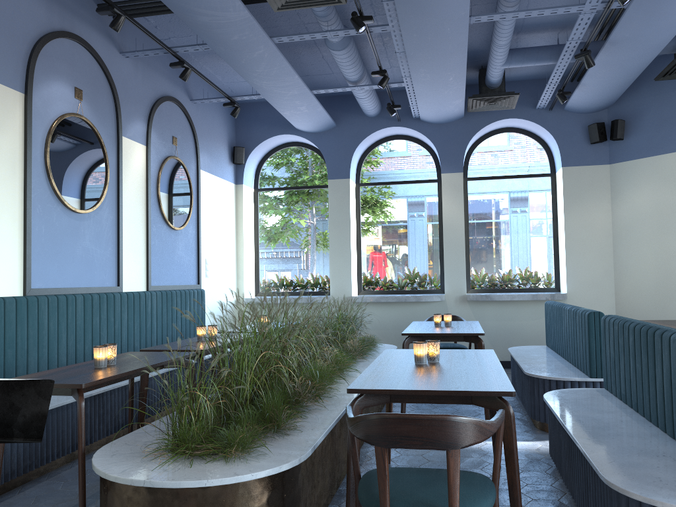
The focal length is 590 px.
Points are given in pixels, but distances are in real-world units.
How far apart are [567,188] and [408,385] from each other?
20.0ft

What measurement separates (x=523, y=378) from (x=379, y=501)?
11.4 feet

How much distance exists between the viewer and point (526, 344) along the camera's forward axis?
783 cm

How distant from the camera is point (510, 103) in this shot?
748 centimetres

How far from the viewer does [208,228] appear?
7721mm

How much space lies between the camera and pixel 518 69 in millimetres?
7566

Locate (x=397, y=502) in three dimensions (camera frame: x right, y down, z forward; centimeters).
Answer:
(20, 84, 198)

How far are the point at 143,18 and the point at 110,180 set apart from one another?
174cm

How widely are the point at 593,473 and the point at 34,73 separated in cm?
465

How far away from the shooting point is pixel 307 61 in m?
7.14

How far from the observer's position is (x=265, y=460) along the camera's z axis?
245 centimetres

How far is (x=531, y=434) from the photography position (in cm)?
453

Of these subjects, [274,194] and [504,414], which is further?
[274,194]

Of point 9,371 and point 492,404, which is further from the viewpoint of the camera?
point 9,371

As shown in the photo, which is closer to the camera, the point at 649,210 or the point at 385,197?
the point at 649,210

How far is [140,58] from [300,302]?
12.2 feet

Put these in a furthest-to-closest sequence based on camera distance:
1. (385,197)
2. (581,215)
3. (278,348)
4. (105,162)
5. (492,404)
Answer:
(385,197)
(581,215)
(105,162)
(278,348)
(492,404)

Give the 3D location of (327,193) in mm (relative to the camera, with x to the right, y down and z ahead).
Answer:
(-157, -924, 8959)

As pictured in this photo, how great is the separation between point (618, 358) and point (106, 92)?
15.9ft

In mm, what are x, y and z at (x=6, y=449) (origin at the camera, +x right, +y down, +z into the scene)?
(-1938, 1150, 3427)

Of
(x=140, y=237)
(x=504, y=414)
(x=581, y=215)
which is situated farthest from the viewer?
(x=581, y=215)

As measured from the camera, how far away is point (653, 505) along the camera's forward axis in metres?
2.00

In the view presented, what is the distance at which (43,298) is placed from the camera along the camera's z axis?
448 centimetres
